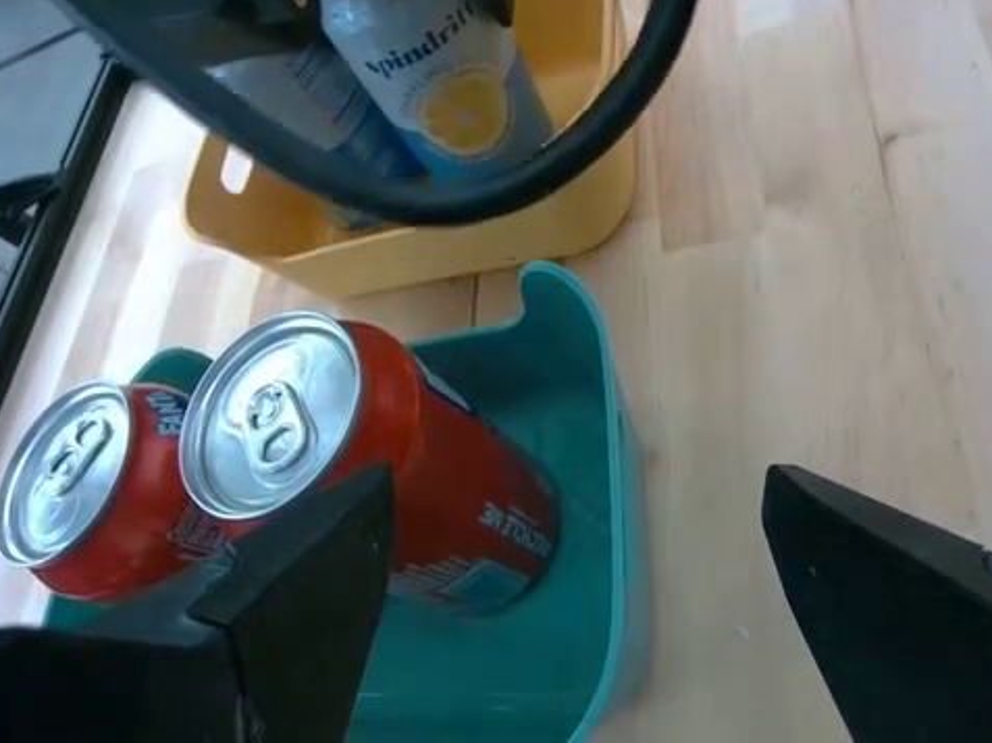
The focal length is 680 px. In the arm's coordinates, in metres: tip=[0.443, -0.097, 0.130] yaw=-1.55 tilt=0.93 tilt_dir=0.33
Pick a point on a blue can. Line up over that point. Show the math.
Blue can: at (429, 53)
Spot straight below the gripper: (712, 627)
Offset right in the picture ≈ -0.063 m
Offset up in the picture ≈ 0.193 m
Picture right, in the arm's axes = (cos(yaw), sin(yaw)) = (cos(-1.55), sin(-1.55)) = (0.021, -1.000)
Picture up, in the arm's axes = (-sin(yaw), cos(yaw)) = (1.000, 0.021)
Move = offset right * picture right + offset up * picture up = -0.063 * (0.021, -1.000) + 0.193 * (1.000, 0.021) = (0.192, 0.067) m
Goal = tip + move = (0.443, -0.097) + (0.192, 0.067) = (0.635, -0.030) m
Length of the move = sqrt(0.192^2 + 0.067^2) = 0.203 m
Lined up before the move (within 0.02 m)? 0.203 >= 0.02, so no
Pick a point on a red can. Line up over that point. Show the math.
Red can: at (319, 400)
Spot straight below the gripper: (712, 627)
Offset right in the picture ≈ -0.066 m
Offset up in the picture ≈ 0.035 m
Picture right, in the arm's axes = (cos(yaw), sin(yaw)) = (cos(-1.55), sin(-1.55)) = (0.021, -1.000)
Picture up, in the arm's axes = (-sin(yaw), cos(yaw)) = (1.000, 0.021)
Move = offset right * picture right + offset up * picture up = -0.066 * (0.021, -1.000) + 0.035 * (1.000, 0.021) = (0.034, 0.067) m
Goal = tip + move = (0.443, -0.097) + (0.034, 0.067) = (0.477, -0.030) m
Length of the move = sqrt(0.034^2 + 0.067^2) = 0.075 m
Lined up before the move (within 0.02 m)? 0.075 >= 0.02, so no
